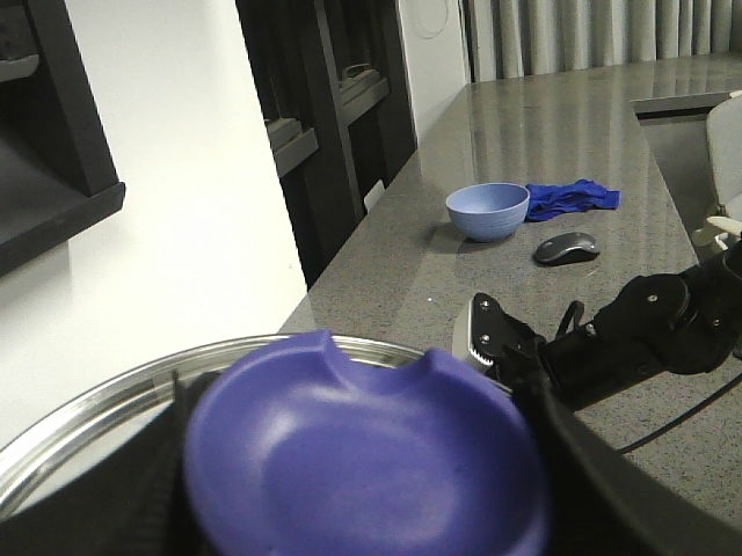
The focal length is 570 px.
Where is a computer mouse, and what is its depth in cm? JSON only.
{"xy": [570, 248], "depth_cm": 87.0}
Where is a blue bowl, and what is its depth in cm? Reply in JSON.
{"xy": [472, 203], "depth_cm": 104.4}
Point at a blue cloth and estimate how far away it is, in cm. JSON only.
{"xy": [583, 196], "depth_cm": 105.1}
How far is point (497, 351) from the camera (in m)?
0.42
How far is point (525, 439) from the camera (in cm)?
8.8
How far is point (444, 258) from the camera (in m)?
0.97
